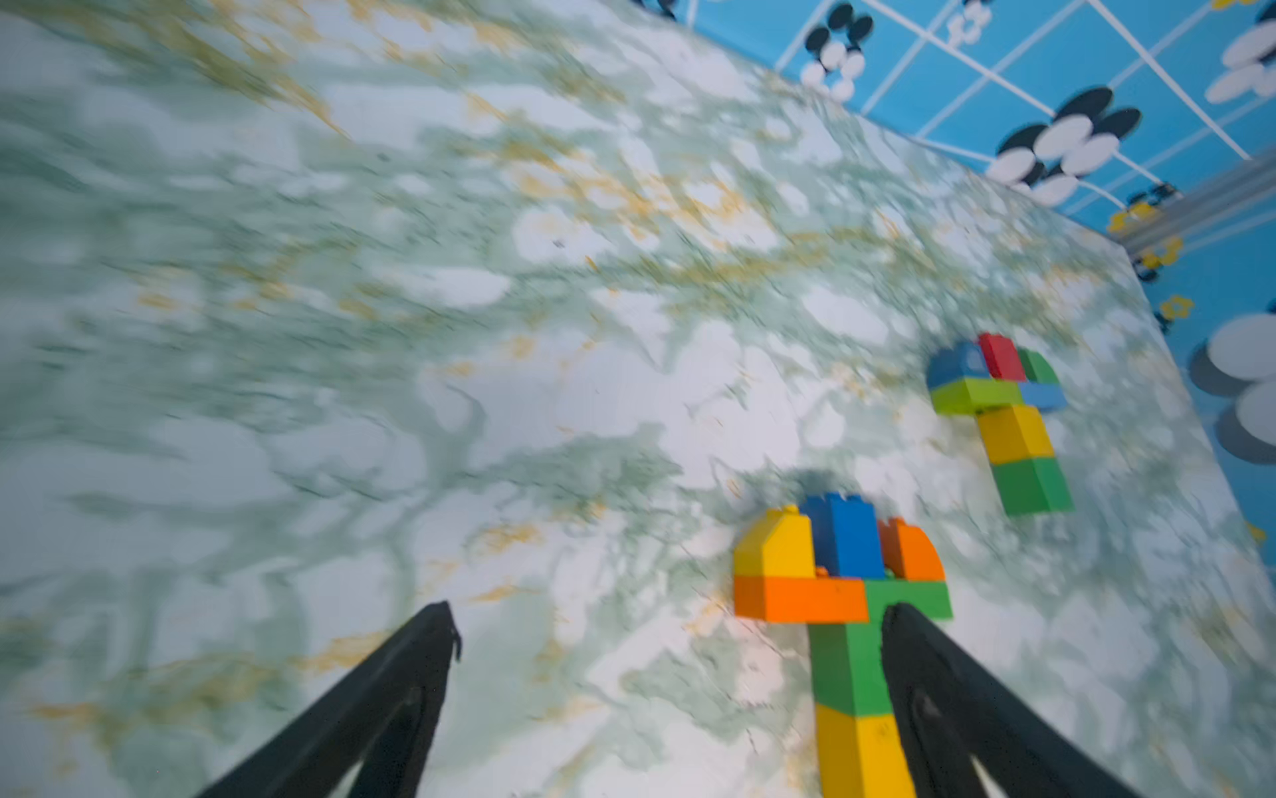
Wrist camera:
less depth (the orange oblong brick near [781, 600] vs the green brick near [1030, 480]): The orange oblong brick
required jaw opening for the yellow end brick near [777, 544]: 3.9 centimeters
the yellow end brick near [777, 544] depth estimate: 23.7 centimeters
